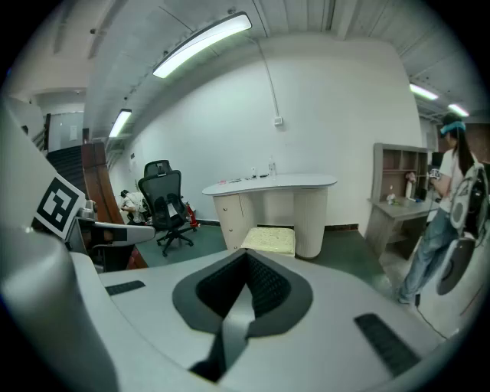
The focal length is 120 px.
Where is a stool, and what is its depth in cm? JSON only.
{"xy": [270, 239], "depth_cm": 73.6}
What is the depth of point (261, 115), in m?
1.10
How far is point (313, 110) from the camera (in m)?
0.92
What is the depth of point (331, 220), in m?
1.19
